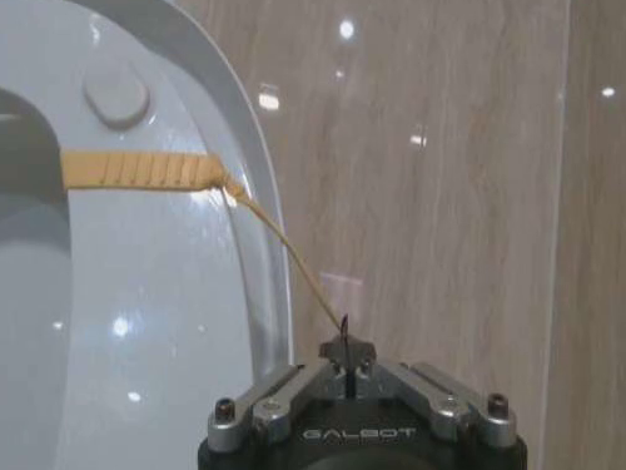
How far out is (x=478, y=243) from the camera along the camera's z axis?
49.0 cm

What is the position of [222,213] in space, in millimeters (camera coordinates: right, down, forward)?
(-43, -8, 196)

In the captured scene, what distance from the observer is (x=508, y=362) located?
465 mm

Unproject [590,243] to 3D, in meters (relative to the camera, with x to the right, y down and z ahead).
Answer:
(0.325, 0.008, 0.462)

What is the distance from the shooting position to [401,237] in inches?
19.37

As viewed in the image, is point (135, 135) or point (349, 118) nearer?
point (135, 135)

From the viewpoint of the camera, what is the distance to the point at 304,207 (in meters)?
0.501

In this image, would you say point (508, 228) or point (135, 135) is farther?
point (508, 228)

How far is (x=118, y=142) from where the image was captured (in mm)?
209

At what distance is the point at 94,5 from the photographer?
296 millimetres

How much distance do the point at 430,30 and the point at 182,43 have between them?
14.80 inches

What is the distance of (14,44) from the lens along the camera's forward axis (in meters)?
0.234

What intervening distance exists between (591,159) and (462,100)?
16.5 cm

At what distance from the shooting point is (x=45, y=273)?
0.232m

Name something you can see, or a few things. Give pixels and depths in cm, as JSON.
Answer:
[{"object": "strap", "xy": [142, 168], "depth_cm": 20.2}]

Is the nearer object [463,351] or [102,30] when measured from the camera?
[102,30]

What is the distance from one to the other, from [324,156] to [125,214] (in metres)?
0.340

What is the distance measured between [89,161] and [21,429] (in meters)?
0.109
